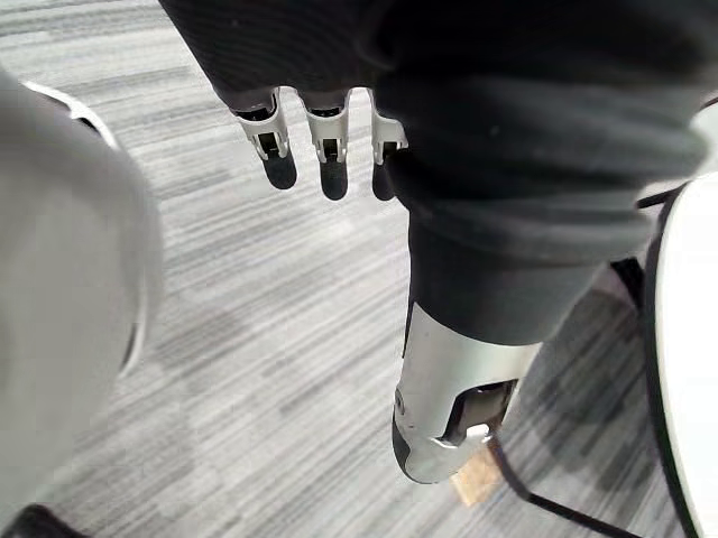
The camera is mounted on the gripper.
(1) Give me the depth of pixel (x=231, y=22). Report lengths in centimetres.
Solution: 7cm.
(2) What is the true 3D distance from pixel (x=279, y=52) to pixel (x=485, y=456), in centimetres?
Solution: 79cm.
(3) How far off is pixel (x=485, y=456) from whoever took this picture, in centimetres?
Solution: 70cm.
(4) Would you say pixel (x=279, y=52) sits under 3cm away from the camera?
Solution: Nope.
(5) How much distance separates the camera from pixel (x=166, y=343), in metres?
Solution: 0.50m.
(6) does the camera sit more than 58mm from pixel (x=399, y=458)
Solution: Yep.
